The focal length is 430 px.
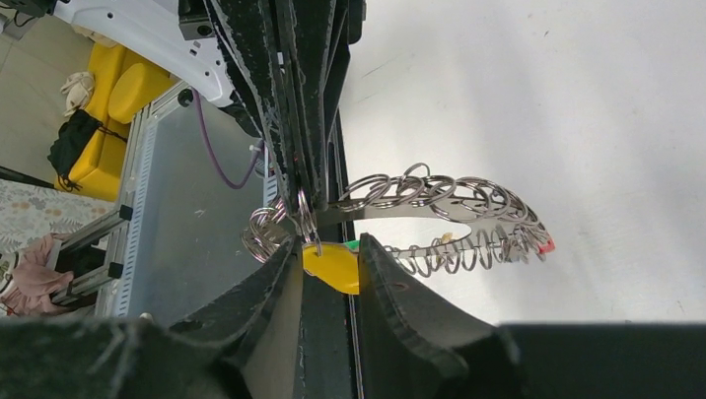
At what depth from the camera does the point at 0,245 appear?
2.029 m

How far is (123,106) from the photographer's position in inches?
89.70

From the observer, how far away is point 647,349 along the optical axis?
0.033 meters

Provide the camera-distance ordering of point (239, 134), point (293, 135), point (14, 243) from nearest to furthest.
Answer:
point (293, 135)
point (239, 134)
point (14, 243)

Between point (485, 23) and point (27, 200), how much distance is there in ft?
8.284

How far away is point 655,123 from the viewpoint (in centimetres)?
37.6

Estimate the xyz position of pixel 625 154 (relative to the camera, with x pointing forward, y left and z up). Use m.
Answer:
(0.381, -0.239, 0.040)

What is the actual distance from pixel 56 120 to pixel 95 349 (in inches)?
121.87

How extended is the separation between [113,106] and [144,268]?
197.3 centimetres

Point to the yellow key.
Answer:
(331, 266)

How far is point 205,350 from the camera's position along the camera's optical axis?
0.041 metres

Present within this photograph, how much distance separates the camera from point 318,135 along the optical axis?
0.142 meters

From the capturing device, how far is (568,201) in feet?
1.293

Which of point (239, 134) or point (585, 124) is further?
point (239, 134)

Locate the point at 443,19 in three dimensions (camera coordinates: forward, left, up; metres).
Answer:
(0.561, -0.118, 0.238)

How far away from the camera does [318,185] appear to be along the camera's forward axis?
0.490ft

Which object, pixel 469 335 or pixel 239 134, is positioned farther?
pixel 239 134

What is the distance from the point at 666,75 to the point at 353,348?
1.300ft
